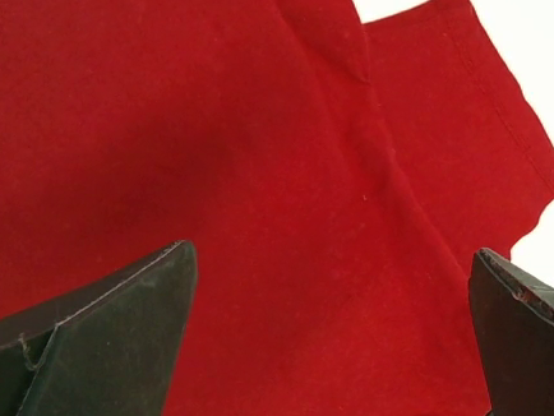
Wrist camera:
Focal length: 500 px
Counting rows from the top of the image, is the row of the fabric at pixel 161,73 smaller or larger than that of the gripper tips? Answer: Smaller
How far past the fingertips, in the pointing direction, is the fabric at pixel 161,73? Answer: 4.9 inches
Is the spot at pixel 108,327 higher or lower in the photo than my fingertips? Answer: Lower
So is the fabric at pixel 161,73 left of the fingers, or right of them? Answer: Left
